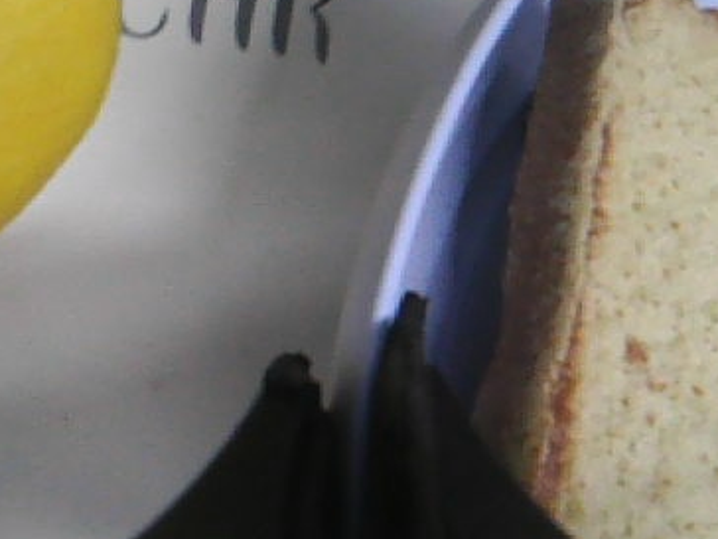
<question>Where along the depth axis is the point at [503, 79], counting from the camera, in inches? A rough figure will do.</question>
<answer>Maybe 7 inches.</answer>
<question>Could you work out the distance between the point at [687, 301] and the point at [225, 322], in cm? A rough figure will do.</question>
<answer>Approximately 9 centimeters.</answer>
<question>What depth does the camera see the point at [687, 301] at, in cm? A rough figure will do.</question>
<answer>Roughly 16 centimeters.</answer>
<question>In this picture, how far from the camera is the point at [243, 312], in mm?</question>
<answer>Estimated at 208 millimeters.</answer>
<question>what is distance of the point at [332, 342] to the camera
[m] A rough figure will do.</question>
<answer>0.22 meters or so.</answer>
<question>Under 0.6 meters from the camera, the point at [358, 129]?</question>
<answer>Yes.</answer>
